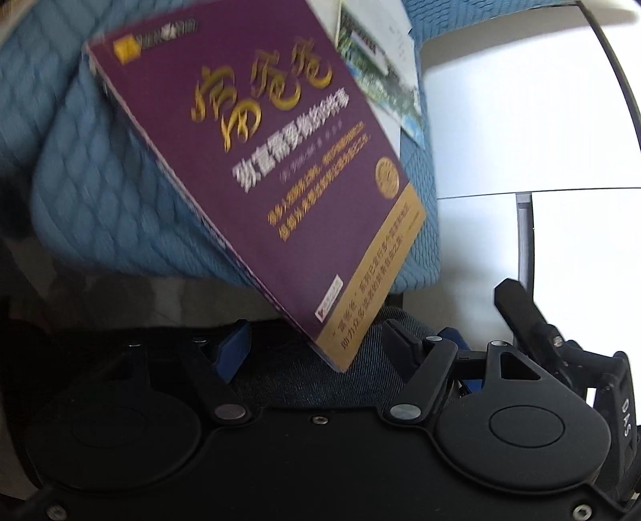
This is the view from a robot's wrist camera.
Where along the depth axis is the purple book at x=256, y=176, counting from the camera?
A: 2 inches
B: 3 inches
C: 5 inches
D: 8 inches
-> C
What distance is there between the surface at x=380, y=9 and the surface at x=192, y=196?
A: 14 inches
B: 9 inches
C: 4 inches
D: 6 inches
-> A
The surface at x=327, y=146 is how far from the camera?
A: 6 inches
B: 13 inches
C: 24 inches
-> A
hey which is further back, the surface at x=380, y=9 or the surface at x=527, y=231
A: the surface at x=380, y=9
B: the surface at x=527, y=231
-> B
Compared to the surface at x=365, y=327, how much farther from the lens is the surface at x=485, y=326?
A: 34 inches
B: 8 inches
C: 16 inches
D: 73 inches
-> B
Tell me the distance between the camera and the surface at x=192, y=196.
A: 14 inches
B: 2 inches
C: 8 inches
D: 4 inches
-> D
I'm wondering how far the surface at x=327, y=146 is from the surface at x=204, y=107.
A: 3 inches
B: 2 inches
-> A
